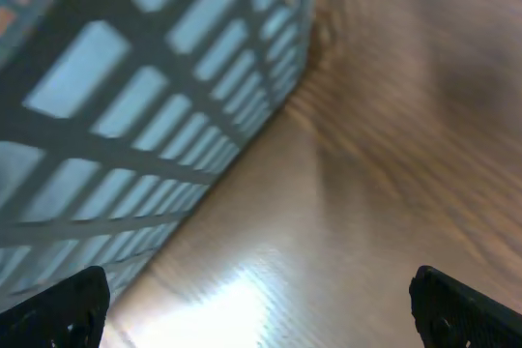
Could you work out how far sideways the hand needs to shift to line up with the grey basket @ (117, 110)?
Around 0.042 m left.
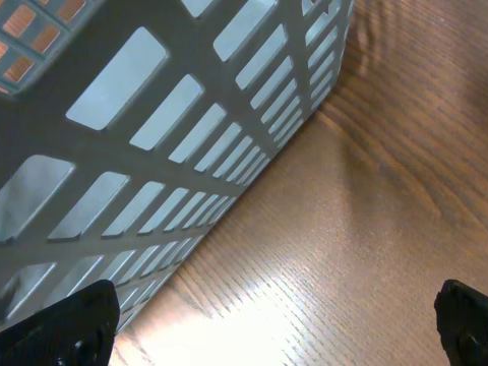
Could you work out how far sideways the hand needs to shift to line up with the grey basket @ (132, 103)?
Around 0.035 m left.
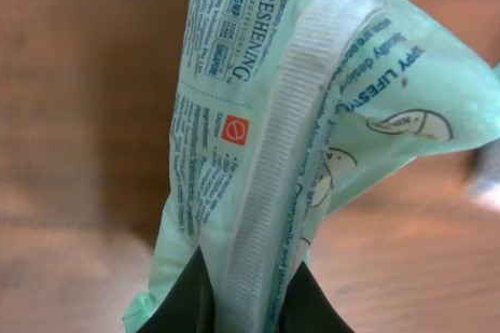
Could you work out how far sideways the hand needs to shift to line up with the green packet?
Around 0.017 m right.
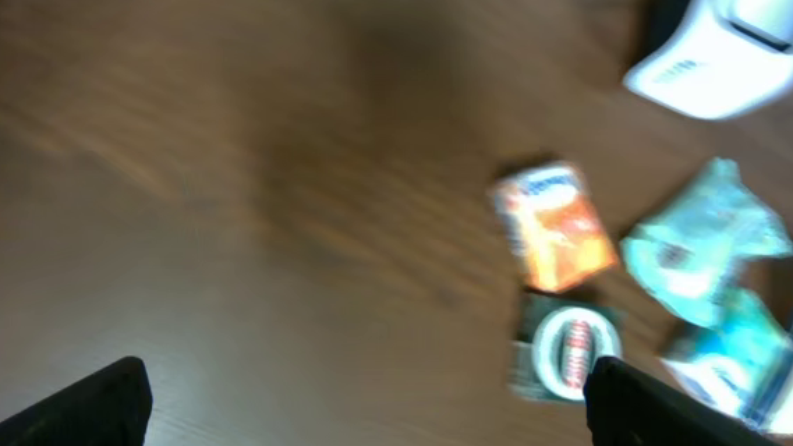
Could you work out how far sideways the hand needs to shift to line up with the green packet @ (718, 229)?
Around 0.241 m right.
